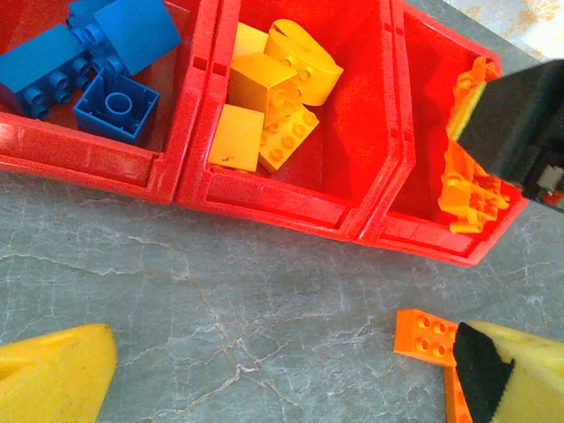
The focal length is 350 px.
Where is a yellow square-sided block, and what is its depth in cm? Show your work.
Pixel: (283, 137)
Opposite edges: (271, 125), (297, 147)
Apparent size = sqrt((297 - 271)**2 + (147 - 125)**2) = 34 px
Real size ~ 2.6 cm
Distance = focal length * real size / apparent size = 350 * 2.6 / 34 = 26.8 cm
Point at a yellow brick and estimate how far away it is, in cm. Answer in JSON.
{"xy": [263, 87], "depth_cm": 22.4}
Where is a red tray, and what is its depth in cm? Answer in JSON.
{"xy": [344, 178], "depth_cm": 24.5}
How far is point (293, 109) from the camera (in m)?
0.262
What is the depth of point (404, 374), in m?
0.259
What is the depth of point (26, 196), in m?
0.191
